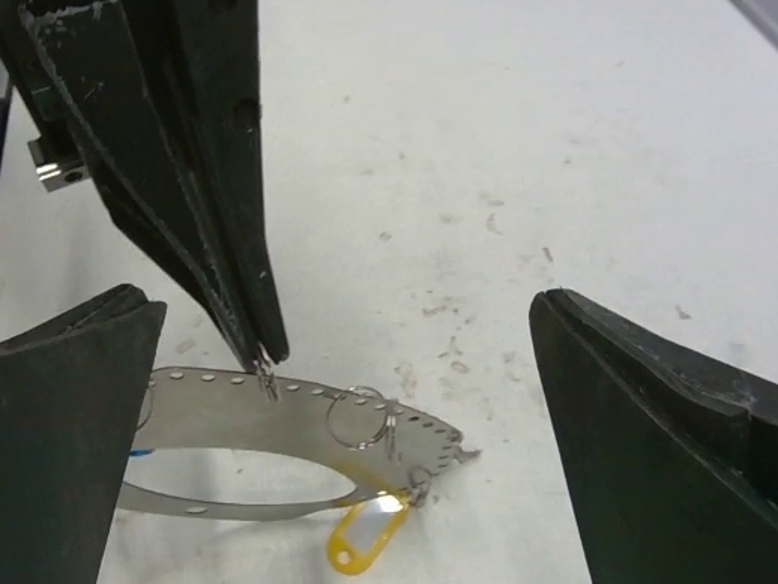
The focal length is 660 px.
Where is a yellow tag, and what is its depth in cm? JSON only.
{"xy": [367, 527], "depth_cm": 30.9}
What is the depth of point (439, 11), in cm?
61.6
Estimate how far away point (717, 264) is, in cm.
45.3
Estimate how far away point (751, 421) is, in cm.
7.2
